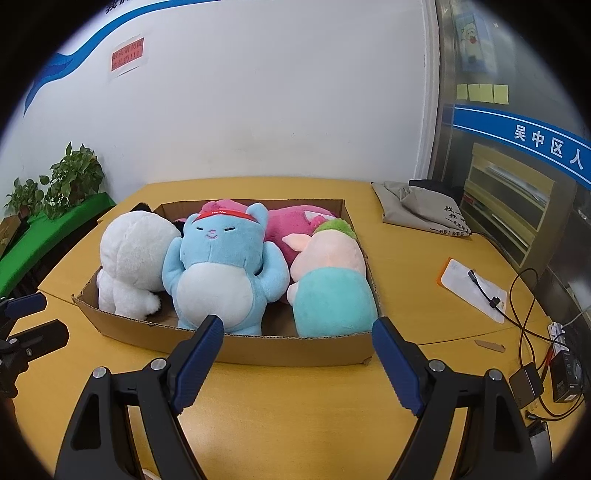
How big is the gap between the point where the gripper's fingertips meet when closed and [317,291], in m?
0.112

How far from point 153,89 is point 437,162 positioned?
130.6cm

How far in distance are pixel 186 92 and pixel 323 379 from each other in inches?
40.99

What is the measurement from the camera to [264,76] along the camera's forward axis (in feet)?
2.233

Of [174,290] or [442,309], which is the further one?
[442,309]

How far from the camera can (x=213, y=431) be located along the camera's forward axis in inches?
7.42

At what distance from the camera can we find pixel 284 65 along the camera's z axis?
656 millimetres

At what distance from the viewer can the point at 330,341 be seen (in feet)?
0.704

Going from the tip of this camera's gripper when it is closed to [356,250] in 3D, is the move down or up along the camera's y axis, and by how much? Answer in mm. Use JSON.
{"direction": "up", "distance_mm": 39}

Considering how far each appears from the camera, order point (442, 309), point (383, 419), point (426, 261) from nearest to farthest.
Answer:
point (383, 419)
point (442, 309)
point (426, 261)

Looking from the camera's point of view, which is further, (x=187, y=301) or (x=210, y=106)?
(x=210, y=106)

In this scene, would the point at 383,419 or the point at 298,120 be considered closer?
the point at 383,419

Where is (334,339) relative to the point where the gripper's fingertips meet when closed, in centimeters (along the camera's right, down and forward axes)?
(3.8, 5.1, 8.4)

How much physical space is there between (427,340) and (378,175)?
0.845 metres

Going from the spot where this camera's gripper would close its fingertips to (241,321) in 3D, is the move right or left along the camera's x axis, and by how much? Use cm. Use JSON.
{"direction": "left", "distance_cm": 6.2}

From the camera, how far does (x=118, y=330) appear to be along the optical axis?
23.1 centimetres

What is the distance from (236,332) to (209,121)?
87.6cm

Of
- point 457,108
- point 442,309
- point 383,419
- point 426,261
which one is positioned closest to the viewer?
point 383,419

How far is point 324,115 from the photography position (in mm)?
797

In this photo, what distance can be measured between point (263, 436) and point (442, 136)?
1.147 m

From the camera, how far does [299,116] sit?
79.9 centimetres

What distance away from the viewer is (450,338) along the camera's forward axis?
0.994ft

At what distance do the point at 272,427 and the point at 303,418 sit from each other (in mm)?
37

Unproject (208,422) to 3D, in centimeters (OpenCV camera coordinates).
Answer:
(-10.4, 20.2, 19.8)

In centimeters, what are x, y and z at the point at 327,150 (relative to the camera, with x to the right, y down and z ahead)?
(13.6, -43.8, 89.1)

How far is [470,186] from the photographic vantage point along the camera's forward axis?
2.113 ft

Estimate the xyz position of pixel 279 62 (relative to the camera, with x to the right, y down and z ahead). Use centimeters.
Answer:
(-6.4, -74.1, 64.7)
